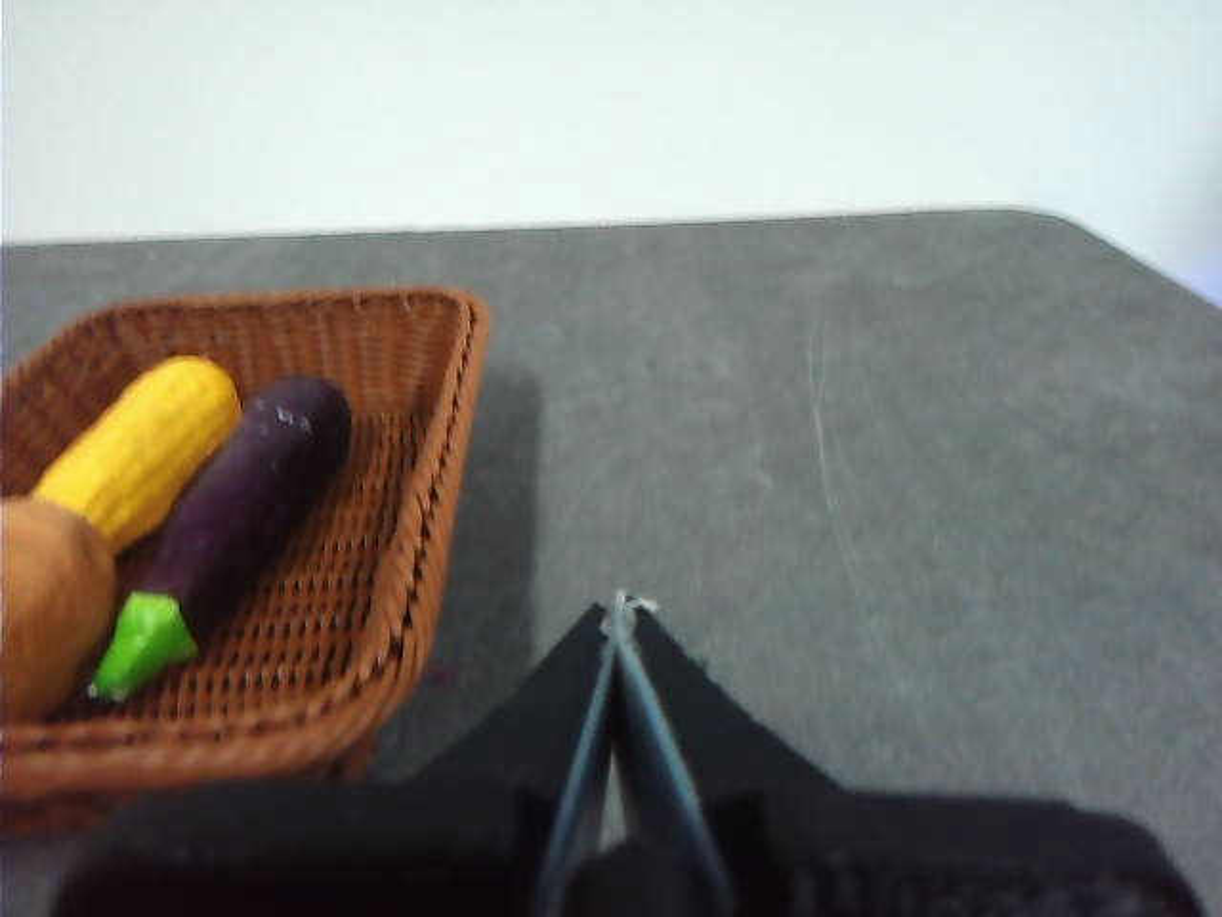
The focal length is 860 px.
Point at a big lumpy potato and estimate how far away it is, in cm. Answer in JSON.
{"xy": [35, 595], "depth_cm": 23.8}
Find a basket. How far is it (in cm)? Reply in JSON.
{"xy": [453, 383], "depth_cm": 33.9}
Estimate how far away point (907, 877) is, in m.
0.05
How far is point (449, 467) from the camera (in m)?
0.29
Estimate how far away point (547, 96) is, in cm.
67.3
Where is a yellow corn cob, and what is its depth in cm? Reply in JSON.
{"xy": [144, 449], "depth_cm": 32.9}
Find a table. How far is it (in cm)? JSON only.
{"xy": [860, 440], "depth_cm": 42.3}
